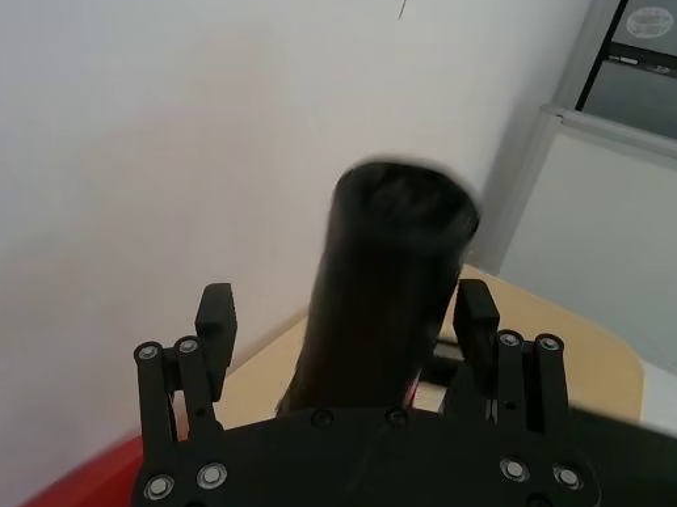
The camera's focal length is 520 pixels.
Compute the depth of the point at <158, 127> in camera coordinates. About 23.2 cm.
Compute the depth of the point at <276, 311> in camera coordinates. About 40.6 cm.
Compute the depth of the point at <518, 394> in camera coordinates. About 13.8 cm.
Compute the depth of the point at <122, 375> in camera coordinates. About 28.5 cm.
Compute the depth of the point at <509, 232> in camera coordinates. About 77.0 cm.
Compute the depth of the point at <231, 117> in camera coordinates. About 27.1 cm.
